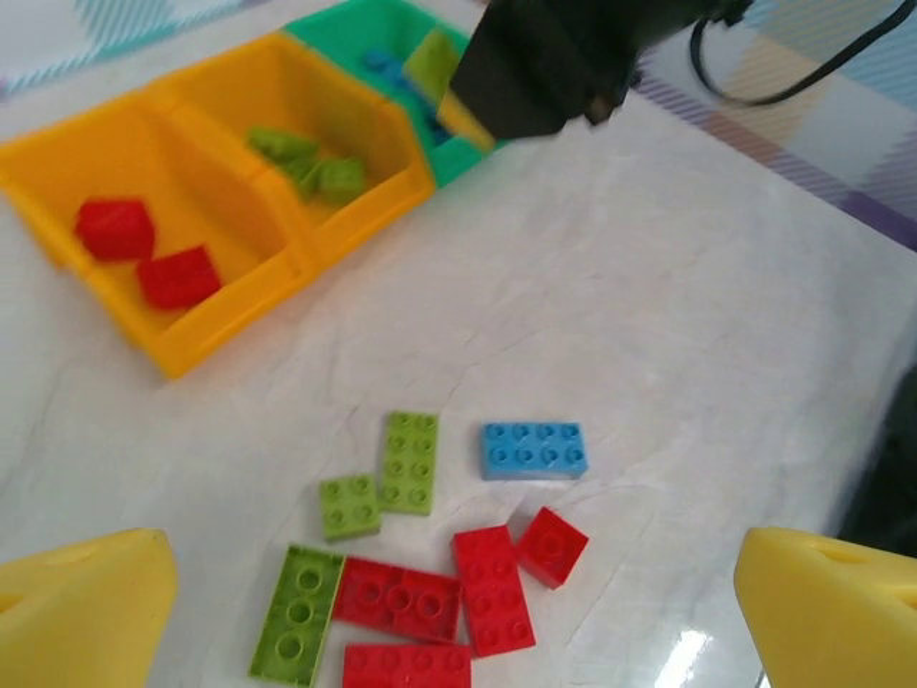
- Is the small red lego at column 549, row 551 in the direction the gripper goes when it moves left in the camera image?
- no
- If the gripper slid straight sideways into the square blue brick at column 520, row 450, which side of the square blue brick at column 520, row 450, as the camera sees it, would not take the hit, right or left?
- right
